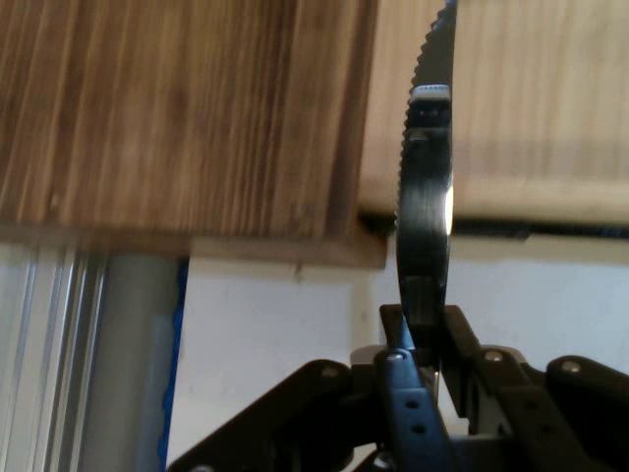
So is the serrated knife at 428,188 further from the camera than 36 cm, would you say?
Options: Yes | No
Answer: No
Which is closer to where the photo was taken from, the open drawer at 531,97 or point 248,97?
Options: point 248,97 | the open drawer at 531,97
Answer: point 248,97
